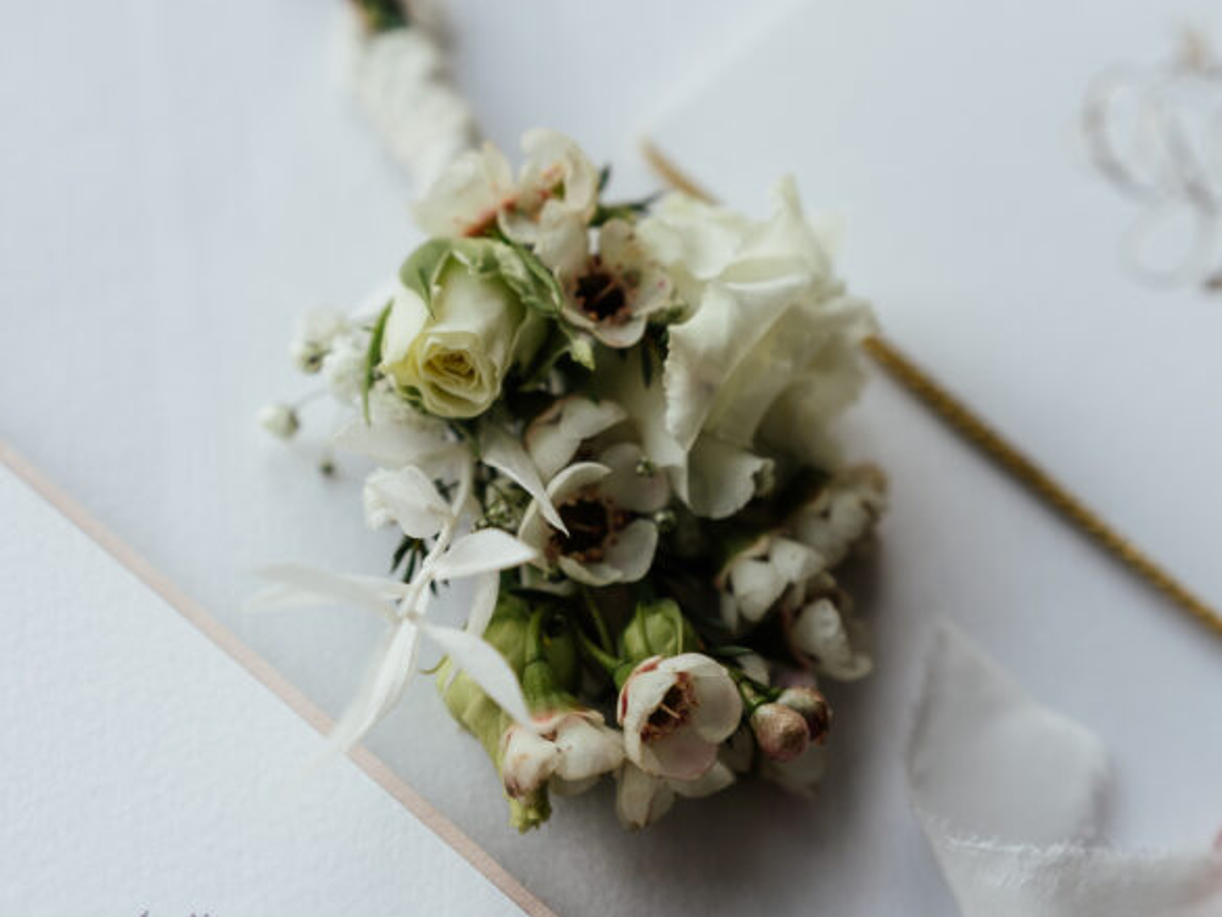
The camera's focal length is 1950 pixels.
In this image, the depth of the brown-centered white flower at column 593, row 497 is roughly 9.2 inches.
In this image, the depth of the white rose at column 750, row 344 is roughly 9.1 inches.
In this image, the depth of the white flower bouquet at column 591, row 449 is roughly 9.1 inches.
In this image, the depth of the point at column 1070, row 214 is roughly 11.8 inches.
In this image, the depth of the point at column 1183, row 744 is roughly 10.8 inches.
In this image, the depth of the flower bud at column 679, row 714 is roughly 8.7 inches.
